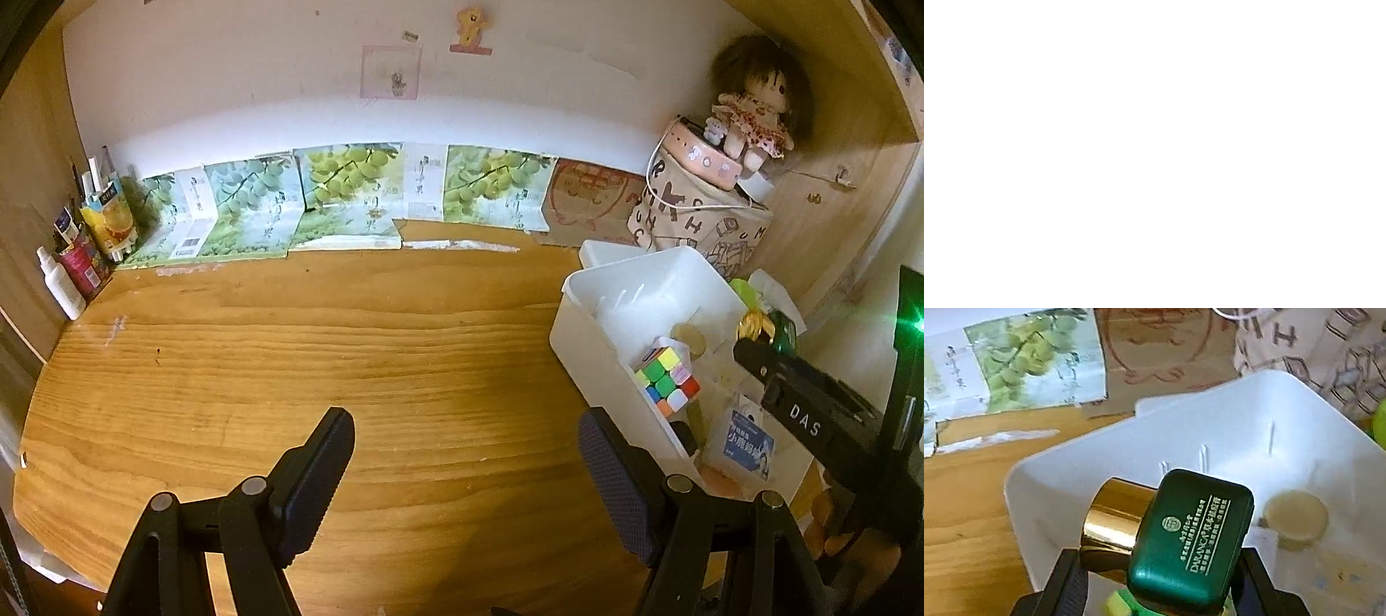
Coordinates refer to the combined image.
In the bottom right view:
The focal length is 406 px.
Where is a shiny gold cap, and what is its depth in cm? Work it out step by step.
Location: (1117, 523)
Endpoints: (1096, 572), (1128, 481)
Apparent span = √((1128 − 1096)² + (572 − 481)²) = 96 px
Real span ≈ 2.6 cm
Distance from the camera = focal length × real span / apparent span = 406 × 2.6 / 96 = 11.0 cm
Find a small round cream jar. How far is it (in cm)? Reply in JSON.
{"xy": [1298, 516], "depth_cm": 30.7}
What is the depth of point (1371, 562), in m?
0.265
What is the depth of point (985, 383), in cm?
47.9
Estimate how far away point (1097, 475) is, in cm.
30.5
